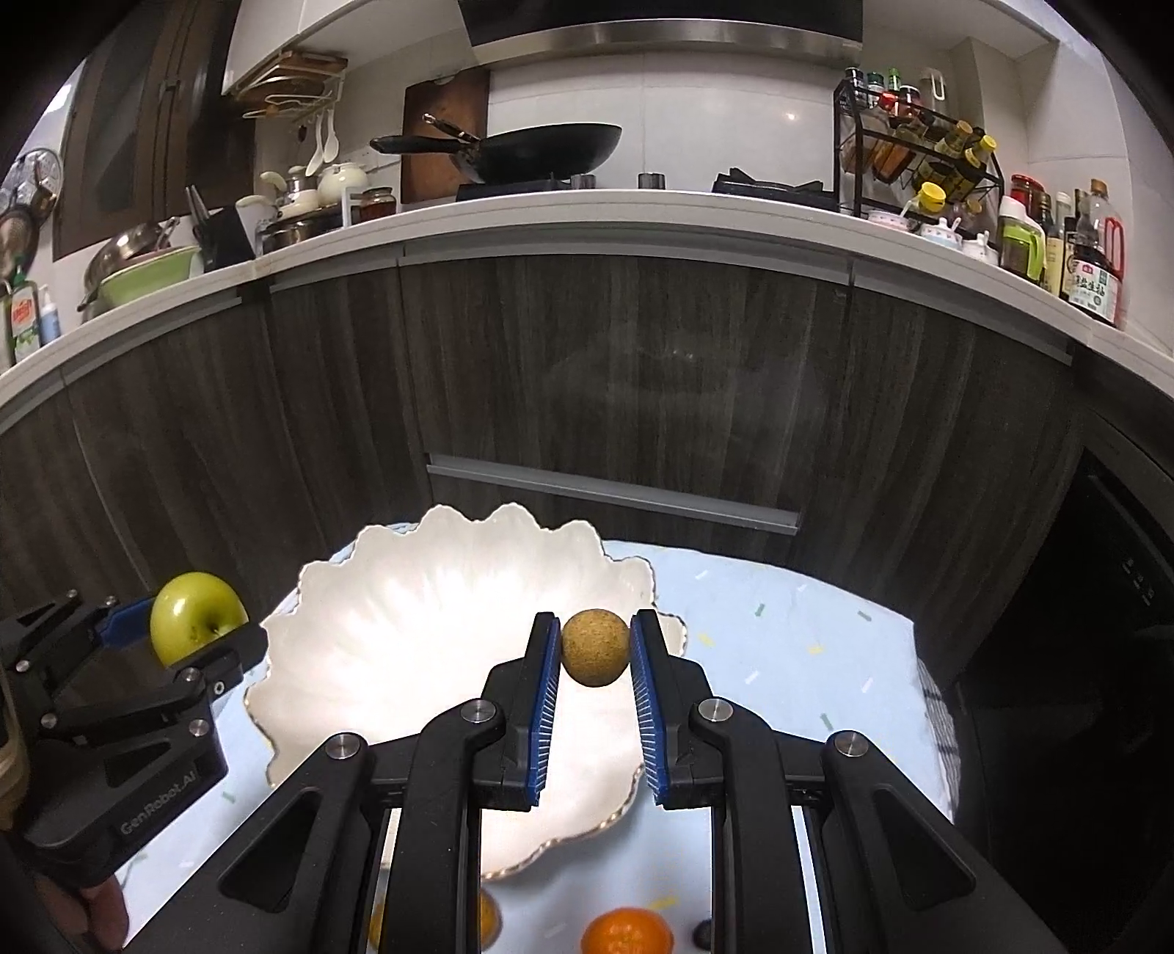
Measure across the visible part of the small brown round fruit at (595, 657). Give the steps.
Actual size ~ 2.3 cm
Endpoints: (595, 608), (595, 687)
Apparent size = 687 - 608 = 79 px
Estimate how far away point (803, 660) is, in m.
0.32
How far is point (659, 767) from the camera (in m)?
0.07
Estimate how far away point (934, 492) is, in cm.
48.3
